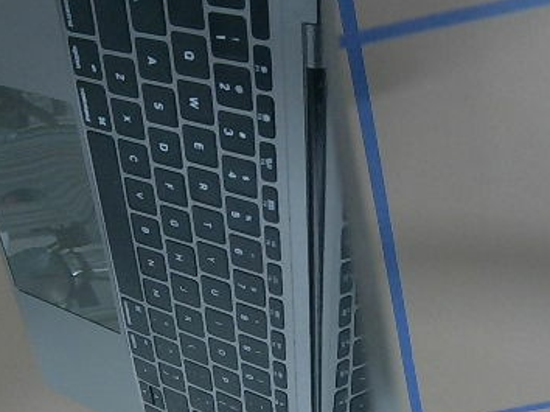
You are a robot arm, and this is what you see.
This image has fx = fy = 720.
the spot at (525, 377) range from camera: 0.655 meters.
the spot at (392, 28) camera depth: 0.481 meters.
the spot at (435, 19) distance to camera: 0.478 meters.
extra camera distance the spot at (533, 260) compared to the spot at (384, 58): 0.091 meters.
distance from camera to the spot at (530, 325): 0.621 meters.
the spot at (463, 66) camera distance: 0.495 meters.
the spot at (463, 66) to the spot at (525, 377) dist: 0.317 meters.
